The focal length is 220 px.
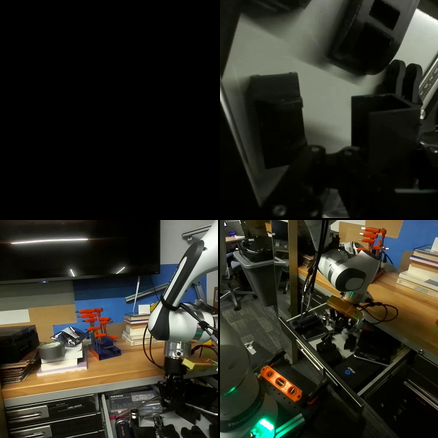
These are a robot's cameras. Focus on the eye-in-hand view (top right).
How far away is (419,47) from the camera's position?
0.224 metres

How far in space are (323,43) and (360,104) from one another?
0.282ft

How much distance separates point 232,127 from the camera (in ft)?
0.564

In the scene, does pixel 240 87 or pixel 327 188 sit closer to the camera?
pixel 327 188

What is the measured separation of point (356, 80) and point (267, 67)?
0.082 metres

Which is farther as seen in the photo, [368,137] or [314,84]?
[314,84]

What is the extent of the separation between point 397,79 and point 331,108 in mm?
69

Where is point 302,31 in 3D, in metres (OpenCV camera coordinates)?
(-0.023, -0.068, 0.199)

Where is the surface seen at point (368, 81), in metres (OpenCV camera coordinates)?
(0.040, -0.027, 0.221)

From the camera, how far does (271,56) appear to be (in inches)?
7.83

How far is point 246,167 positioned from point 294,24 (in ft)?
0.410

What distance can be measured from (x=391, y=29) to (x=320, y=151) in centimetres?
11.1

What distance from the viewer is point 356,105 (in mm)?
145

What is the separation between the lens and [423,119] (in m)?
0.235

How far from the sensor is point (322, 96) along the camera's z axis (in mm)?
215

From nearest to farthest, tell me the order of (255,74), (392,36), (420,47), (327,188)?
(327,188)
(392,36)
(255,74)
(420,47)

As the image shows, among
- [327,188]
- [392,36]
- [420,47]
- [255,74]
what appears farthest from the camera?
[420,47]

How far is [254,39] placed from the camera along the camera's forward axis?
193 mm

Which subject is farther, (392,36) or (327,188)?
(392,36)

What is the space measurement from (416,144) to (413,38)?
0.136 meters

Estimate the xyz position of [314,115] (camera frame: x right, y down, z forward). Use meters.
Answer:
(-0.014, 0.006, 0.218)

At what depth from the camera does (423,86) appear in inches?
9.04

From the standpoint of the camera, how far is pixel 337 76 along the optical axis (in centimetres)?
21.3
